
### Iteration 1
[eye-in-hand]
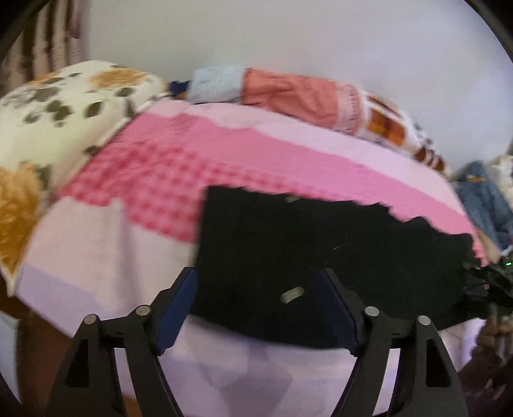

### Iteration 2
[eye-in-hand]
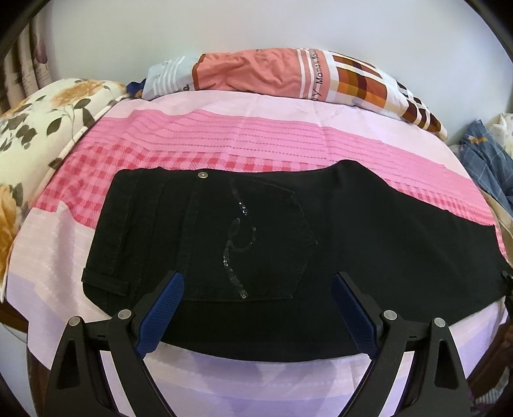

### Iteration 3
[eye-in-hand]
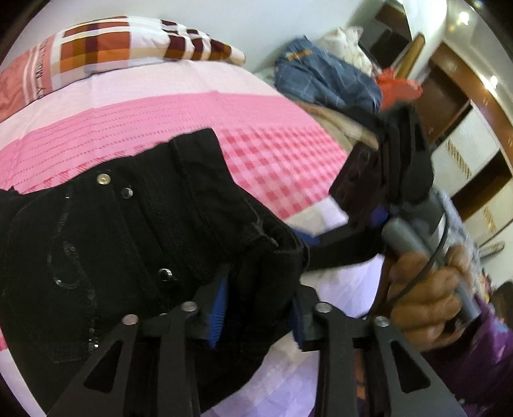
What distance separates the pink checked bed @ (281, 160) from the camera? 298 millimeters
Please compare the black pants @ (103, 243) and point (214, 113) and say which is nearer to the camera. the black pants @ (103, 243)
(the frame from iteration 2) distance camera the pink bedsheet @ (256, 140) 313 millimeters
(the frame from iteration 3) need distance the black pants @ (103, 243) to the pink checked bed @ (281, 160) 259 millimeters
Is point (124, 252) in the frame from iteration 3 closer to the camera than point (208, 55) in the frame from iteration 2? yes
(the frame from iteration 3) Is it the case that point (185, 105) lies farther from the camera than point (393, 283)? yes
